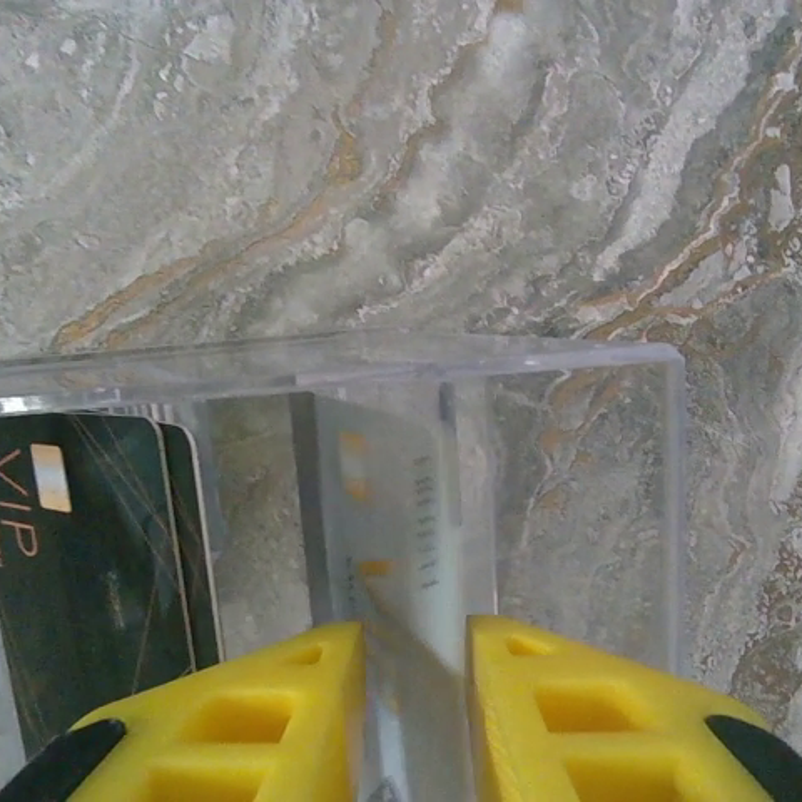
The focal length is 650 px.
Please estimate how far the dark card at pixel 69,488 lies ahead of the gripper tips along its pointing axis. 1.6 centimetres
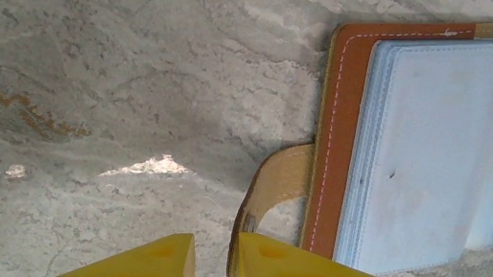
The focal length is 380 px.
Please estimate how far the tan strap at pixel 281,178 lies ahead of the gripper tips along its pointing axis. 4.0 centimetres
